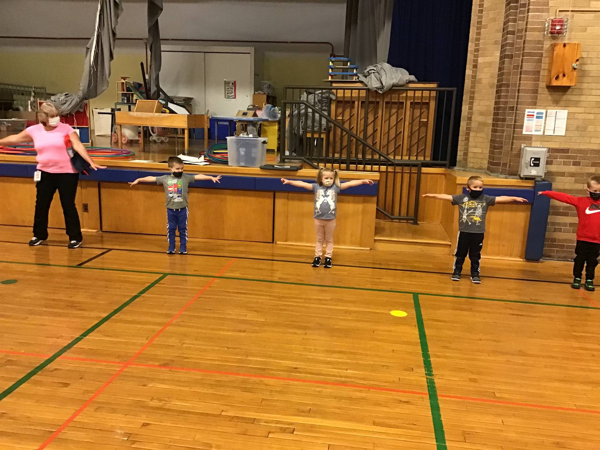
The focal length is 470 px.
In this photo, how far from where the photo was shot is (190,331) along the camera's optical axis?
3459 millimetres

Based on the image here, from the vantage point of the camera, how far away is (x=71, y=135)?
5.02 m

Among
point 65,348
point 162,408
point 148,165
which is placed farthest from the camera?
point 148,165

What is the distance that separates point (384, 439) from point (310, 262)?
9.64ft

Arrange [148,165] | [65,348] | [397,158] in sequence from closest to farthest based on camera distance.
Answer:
1. [65,348]
2. [148,165]
3. [397,158]

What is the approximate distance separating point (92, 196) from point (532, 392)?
523cm

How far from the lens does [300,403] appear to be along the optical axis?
2.62 m

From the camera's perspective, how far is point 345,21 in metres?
11.2

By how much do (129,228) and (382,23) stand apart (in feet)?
15.5

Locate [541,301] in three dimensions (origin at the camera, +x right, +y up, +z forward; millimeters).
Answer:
(2198, -692, 4312)

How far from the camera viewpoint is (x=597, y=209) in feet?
14.6

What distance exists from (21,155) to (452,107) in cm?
555

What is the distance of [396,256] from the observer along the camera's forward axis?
551cm

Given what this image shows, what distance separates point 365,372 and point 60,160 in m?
3.97

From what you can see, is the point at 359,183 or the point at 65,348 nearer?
the point at 65,348

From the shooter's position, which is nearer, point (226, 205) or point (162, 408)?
point (162, 408)

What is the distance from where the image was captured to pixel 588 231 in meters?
4.48

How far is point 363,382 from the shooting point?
286 cm

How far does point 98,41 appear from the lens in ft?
23.0

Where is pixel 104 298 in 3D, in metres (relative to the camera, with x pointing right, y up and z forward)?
(-1.65, -0.62, 4.00)

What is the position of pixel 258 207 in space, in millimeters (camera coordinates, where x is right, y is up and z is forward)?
(-498, 210, 5746)

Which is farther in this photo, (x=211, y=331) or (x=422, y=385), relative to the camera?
(x=211, y=331)

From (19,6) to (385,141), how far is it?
11216mm
